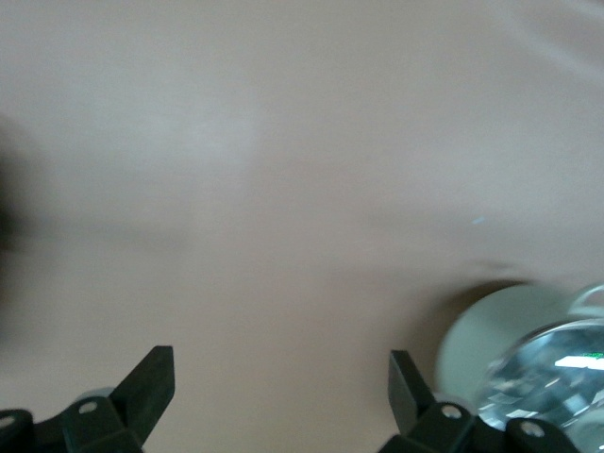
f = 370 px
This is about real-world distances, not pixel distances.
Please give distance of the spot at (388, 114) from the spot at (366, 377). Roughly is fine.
39 centimetres
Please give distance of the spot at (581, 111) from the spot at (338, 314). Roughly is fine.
44 centimetres
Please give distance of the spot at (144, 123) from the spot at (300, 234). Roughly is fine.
27 centimetres
